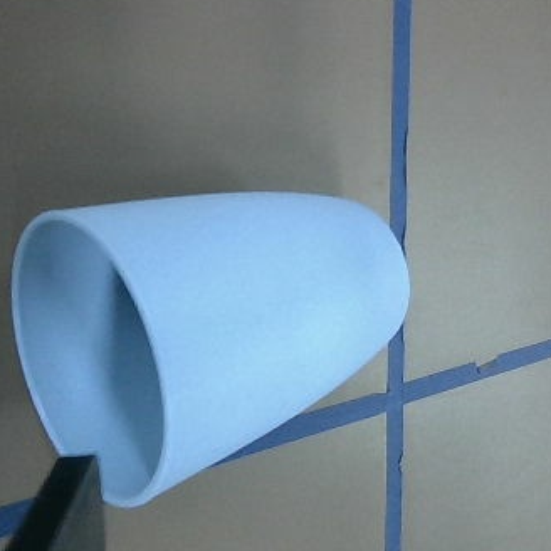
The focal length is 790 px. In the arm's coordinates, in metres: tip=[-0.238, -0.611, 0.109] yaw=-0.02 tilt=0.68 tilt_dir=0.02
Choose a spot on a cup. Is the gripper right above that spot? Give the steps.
Cup: at (185, 325)
Going straight down, the gripper lands at: (222, 417)
Offset right in the picture ≈ -0.009 m
Offset up in the picture ≈ 0.024 m
Picture right, in the arm's axes = (cos(yaw), sin(yaw)) = (cos(-0.02), sin(-0.02)) = (1.000, -0.020)
Picture up, in the arm's axes = (-sin(yaw), cos(yaw)) = (0.020, 1.000)
Move = offset right × picture right + offset up × picture up = -0.009 × (1.000, -0.020) + 0.024 × (0.020, 1.000) = (-0.009, 0.024) m
Goal = tip + move = (-0.238, -0.611) + (-0.009, 0.024) = (-0.247, -0.587) m
Length of the move = √((-0.009)² + 0.024²) = 0.026 m
Lined up (within 0.02 m)? 0.026 ≥ 0.02, so no
